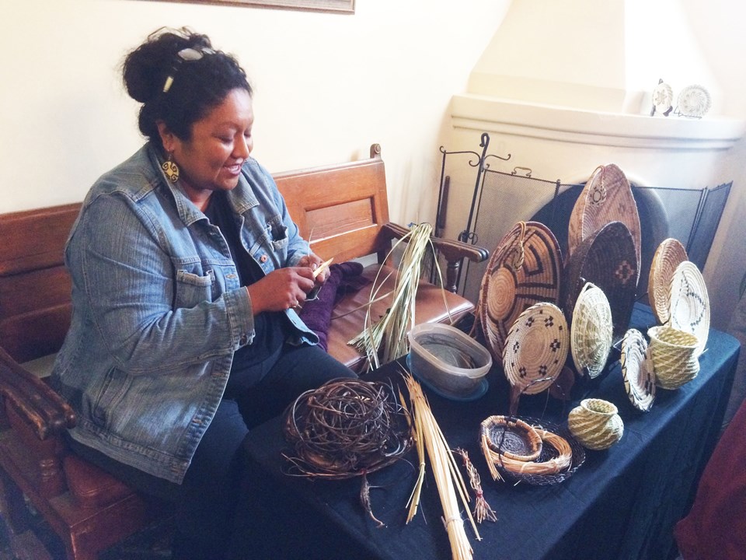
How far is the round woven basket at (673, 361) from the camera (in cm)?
126.8
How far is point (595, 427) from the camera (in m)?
1.038
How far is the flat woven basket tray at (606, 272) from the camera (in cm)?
135.6
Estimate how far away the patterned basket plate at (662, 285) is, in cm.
148.6
